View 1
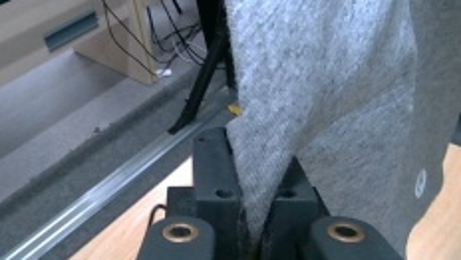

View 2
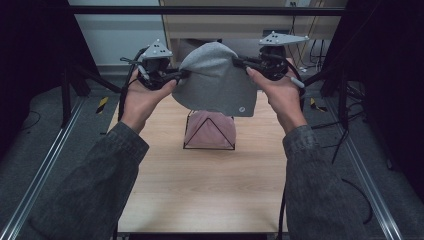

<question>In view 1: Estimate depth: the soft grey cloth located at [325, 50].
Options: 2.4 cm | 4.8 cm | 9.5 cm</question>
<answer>9.5 cm</answer>
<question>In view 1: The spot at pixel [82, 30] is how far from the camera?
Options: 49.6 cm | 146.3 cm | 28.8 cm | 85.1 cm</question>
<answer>146.3 cm</answer>
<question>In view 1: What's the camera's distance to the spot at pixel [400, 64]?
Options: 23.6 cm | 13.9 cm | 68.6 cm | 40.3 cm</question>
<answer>13.9 cm</answer>
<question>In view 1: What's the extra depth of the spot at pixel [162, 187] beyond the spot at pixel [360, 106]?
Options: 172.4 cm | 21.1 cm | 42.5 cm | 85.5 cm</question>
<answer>42.5 cm</answer>
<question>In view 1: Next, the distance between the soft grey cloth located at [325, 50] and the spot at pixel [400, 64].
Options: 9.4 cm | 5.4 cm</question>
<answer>5.4 cm</answer>
